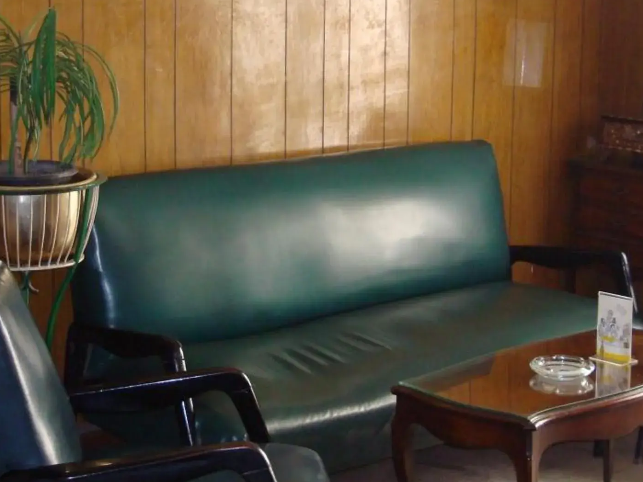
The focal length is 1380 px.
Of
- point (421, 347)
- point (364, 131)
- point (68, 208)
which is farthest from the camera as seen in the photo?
point (364, 131)

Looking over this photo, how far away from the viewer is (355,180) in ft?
14.4

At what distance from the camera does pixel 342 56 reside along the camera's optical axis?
458cm

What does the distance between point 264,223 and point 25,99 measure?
96 centimetres

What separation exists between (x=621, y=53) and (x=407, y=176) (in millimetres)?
1423

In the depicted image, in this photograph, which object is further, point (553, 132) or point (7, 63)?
point (553, 132)

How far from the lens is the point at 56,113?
3.86m

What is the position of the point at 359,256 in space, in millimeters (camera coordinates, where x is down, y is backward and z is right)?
(47, -4335, 117)

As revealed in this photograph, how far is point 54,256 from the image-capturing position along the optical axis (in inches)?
132

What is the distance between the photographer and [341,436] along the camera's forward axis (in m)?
3.55

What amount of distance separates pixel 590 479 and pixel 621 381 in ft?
2.58

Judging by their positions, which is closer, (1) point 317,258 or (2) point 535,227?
(1) point 317,258

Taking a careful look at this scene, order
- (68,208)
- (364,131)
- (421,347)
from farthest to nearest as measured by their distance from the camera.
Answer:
(364,131), (421,347), (68,208)

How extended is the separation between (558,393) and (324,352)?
73 centimetres

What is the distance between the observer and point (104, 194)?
3.75 meters

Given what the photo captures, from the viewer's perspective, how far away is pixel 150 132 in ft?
13.4

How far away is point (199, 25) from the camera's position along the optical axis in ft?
13.6

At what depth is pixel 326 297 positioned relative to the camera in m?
4.23

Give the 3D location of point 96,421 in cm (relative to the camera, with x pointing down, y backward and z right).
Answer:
(46, -354, -58)

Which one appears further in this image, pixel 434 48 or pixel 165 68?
pixel 434 48

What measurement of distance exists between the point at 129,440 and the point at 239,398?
562 millimetres

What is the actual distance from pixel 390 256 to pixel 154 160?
0.83m

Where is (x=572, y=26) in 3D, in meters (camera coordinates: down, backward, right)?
(-0.83, -5.37, 0.96)
